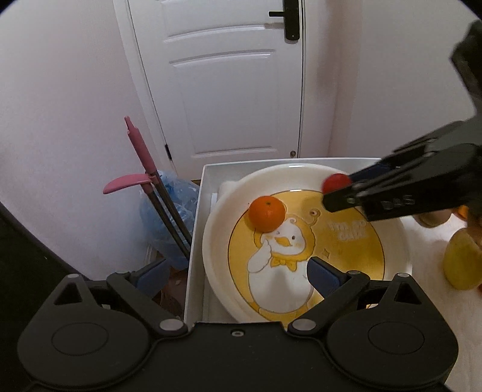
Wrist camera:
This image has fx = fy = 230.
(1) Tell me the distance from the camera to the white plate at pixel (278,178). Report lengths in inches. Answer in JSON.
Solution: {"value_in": 10}
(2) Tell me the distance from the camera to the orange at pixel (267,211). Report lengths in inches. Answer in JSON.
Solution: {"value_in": 8}
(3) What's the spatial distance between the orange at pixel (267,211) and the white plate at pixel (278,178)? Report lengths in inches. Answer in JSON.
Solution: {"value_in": 2}
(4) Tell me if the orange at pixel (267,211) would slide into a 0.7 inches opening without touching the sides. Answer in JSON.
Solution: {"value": false}
